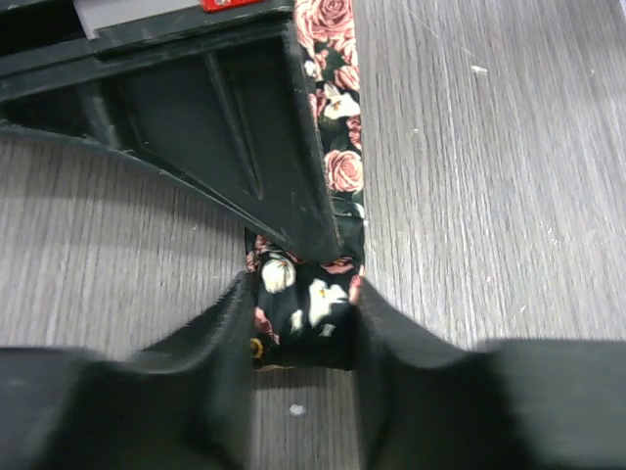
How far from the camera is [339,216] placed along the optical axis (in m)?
0.137

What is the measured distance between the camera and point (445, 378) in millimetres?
44

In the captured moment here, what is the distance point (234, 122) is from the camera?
0.366 ft

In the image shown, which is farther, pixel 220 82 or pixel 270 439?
pixel 270 439

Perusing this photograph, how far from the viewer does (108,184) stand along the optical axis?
0.524ft

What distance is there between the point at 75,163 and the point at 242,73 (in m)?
0.098

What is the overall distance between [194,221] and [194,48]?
0.252ft

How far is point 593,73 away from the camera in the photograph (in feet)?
0.666

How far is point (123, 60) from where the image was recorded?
9.6 centimetres

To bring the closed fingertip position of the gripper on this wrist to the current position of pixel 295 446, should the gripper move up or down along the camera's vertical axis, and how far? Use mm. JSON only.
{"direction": "down", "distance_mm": 57}

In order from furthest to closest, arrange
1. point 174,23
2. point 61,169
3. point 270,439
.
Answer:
point 61,169 > point 270,439 > point 174,23

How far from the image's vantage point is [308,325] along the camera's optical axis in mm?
121

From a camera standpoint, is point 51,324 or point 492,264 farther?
point 492,264

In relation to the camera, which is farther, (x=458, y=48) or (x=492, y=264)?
(x=458, y=48)

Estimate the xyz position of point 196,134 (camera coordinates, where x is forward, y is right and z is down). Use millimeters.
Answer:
(114, -35, -31)

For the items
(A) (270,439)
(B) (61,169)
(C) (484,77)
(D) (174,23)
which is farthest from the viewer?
(C) (484,77)

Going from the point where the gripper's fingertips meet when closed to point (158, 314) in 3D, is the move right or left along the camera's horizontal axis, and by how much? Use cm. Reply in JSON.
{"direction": "left", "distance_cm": 5.6}

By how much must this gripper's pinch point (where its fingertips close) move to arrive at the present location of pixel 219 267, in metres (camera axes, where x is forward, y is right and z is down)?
(0.005, -0.034, -0.006)

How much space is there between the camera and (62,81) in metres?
0.097

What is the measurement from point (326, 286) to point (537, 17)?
0.667 feet

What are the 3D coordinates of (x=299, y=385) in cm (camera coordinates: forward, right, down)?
(14.4, -0.5, 5.6)

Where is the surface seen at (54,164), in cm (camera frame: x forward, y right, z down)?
(16.0, -10.9, -3.1)

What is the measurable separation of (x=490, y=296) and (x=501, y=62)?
4.91 inches

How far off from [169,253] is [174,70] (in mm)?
74

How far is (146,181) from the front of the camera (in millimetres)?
162

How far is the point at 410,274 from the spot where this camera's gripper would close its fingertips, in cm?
4.5

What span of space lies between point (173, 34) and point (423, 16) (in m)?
0.161
